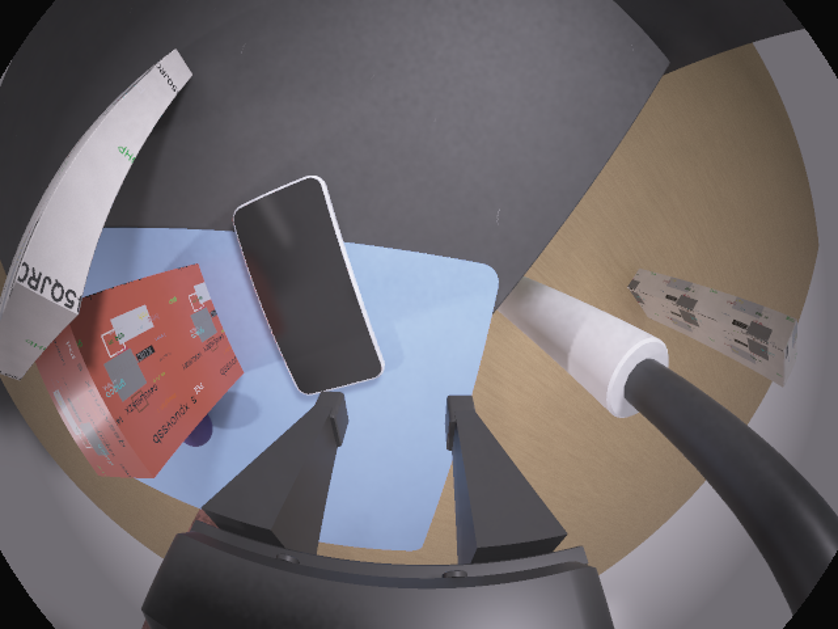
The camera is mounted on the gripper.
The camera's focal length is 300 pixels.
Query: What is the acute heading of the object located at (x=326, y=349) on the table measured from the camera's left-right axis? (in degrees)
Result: 74 degrees.
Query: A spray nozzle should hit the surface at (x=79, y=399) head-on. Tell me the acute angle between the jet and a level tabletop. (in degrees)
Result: 90 degrees.
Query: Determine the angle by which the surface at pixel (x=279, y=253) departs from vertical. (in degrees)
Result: 90 degrees.
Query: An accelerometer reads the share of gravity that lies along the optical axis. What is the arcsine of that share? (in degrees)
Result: 73 degrees.
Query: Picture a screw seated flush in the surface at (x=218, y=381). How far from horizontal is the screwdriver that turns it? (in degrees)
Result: 0 degrees.
